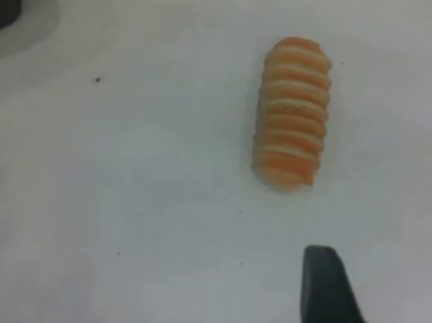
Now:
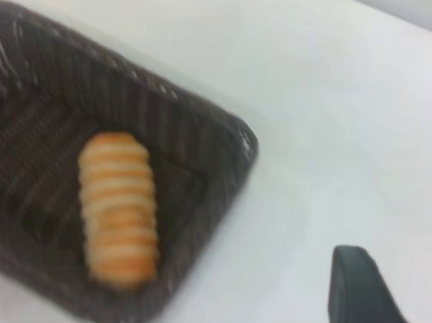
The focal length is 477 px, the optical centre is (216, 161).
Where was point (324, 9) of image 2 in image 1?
out of view
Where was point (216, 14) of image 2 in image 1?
out of view
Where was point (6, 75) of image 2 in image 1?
out of view
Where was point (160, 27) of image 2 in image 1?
out of view
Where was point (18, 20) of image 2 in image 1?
out of view
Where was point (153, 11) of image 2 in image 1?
out of view
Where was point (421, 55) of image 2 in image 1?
out of view
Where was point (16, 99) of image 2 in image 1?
out of view
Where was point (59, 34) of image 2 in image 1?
out of view
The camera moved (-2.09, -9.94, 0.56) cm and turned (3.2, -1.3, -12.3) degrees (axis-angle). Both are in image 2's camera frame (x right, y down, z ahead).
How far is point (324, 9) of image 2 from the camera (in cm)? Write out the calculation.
Match in image 1: out of view, so can't triangulate
Depth ≈ 57.6 cm
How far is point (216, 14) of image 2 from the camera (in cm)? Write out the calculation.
Match in image 1: out of view, so can't triangulate
Depth ≈ 56.4 cm
